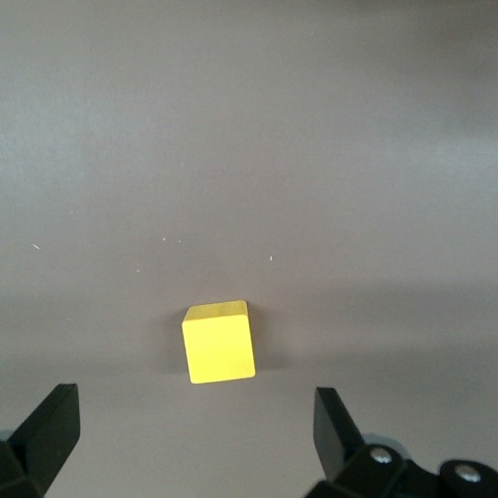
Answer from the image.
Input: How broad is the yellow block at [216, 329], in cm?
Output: 5 cm.
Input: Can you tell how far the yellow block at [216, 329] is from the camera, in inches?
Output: 12 in.
